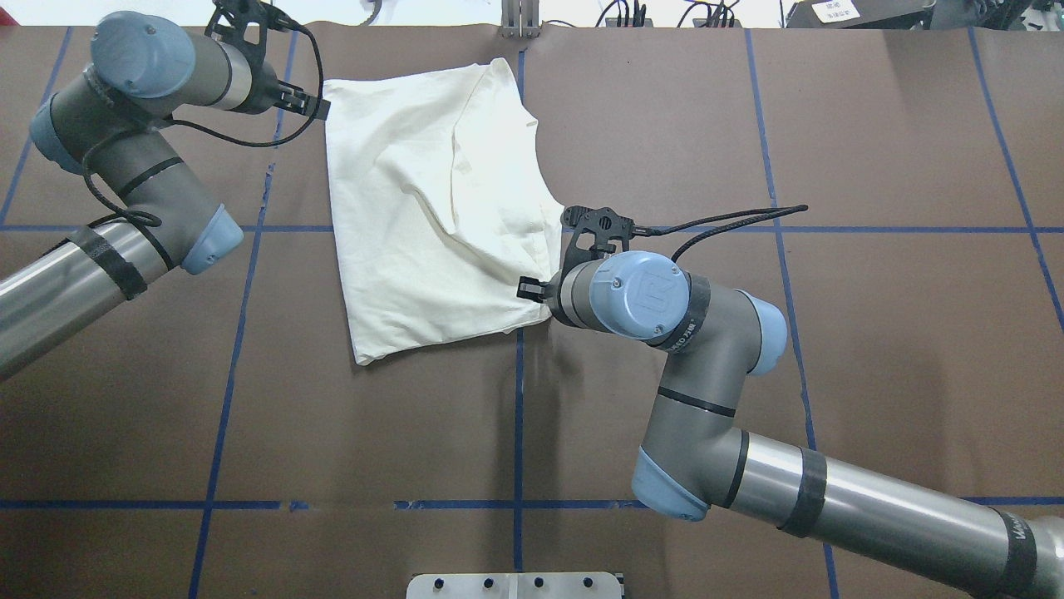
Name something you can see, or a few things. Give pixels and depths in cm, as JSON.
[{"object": "aluminium frame post", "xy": [519, 18], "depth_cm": 99.0}]
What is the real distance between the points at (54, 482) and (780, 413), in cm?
96.7
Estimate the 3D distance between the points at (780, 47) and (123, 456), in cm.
120.4
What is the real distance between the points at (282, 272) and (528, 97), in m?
0.487
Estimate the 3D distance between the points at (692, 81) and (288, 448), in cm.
86.4
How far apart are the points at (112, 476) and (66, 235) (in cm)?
39.1
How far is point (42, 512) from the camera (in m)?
0.740
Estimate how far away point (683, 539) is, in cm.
74.3
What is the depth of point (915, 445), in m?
0.791
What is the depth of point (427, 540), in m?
0.739
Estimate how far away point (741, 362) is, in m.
0.539
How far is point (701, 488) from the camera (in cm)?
53.0
